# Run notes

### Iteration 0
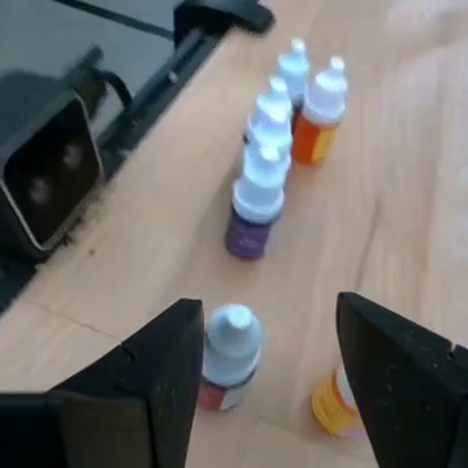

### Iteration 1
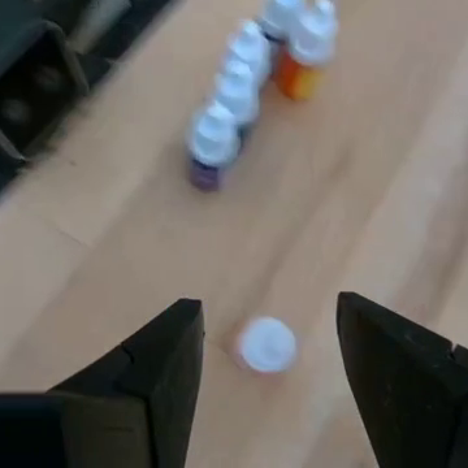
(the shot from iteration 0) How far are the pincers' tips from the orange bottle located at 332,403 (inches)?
around 1.5 in

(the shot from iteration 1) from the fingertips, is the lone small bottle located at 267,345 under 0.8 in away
no

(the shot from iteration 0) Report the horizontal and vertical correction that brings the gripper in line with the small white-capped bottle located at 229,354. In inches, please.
0.4 in left; 0.4 in down

